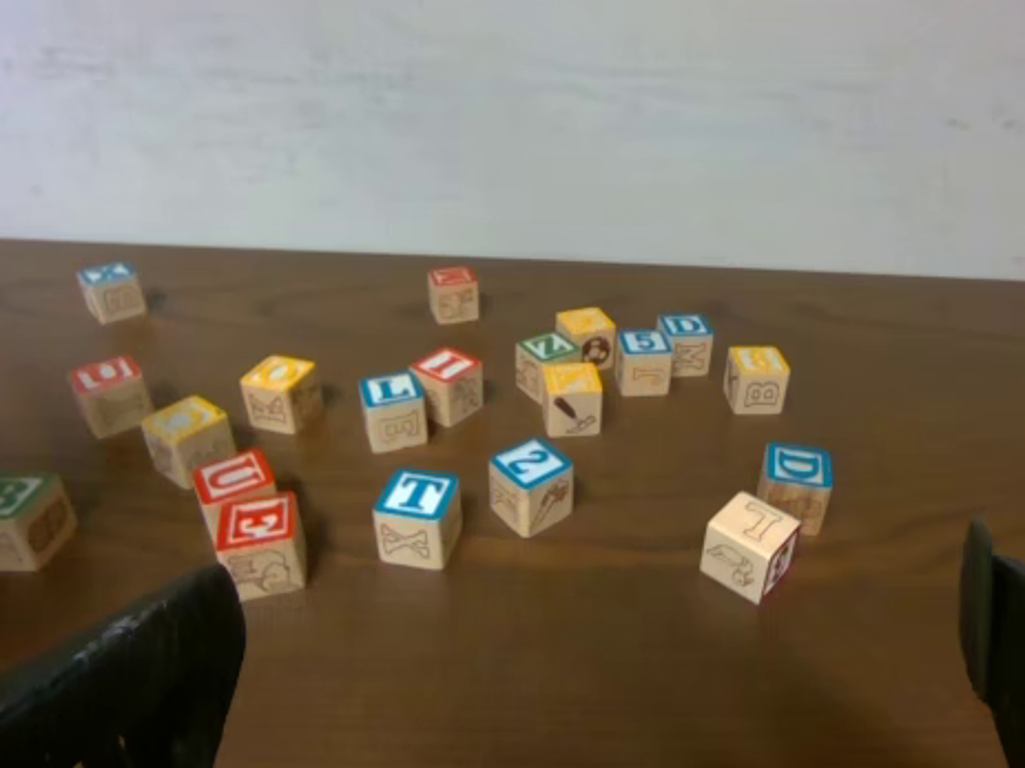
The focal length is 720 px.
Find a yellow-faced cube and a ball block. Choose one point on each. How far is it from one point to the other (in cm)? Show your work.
Yellow-faced cube: pixel (758, 368), depth ≈ 42.4 cm
Ball block: pixel (9, 523), depth ≈ 29.2 cm
Offset across the image ≈ 34.2 cm
Depth offset = 42.4 − 29.2 = 13.2 cm
Straight-line distance = √(offset across the image² + depth offset²) = √(34.2² + 13.2²) = 36.7 cm
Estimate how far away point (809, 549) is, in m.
0.342
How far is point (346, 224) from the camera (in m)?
0.605
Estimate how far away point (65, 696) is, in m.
0.065
